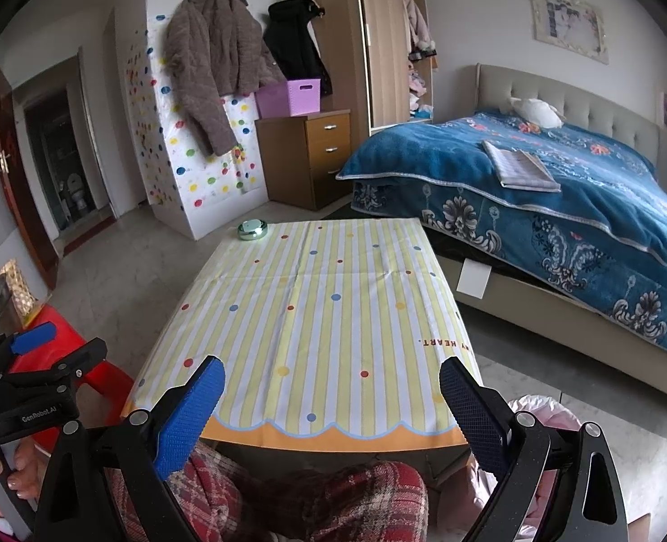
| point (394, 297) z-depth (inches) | 16.1 |
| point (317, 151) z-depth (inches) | 58.3 |
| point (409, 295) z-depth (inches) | 16.1 |
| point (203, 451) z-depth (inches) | 11.6 |
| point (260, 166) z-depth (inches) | 67.4 |
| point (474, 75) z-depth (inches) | 69.2 |
